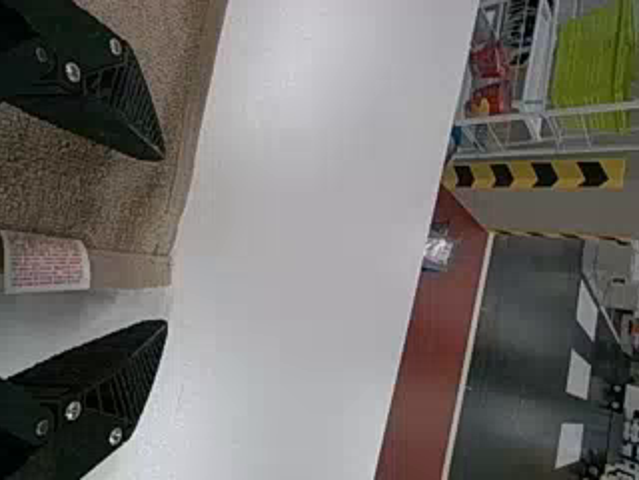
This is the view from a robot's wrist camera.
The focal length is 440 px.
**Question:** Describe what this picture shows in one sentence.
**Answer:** A gripper's two black fingers are next to a brown fabric item with a printed tag on a white surface, with a room with a red and dark grey floor beyond it.

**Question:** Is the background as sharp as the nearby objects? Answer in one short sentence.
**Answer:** No, the background looks blurrier than the nearby objects.

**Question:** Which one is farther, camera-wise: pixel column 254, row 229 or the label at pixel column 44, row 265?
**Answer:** Pixel column 254, row 229.

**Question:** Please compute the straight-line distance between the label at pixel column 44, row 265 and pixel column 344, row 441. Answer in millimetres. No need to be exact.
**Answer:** ~262 millimeters.

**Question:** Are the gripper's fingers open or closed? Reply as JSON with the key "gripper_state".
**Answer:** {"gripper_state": "open"}

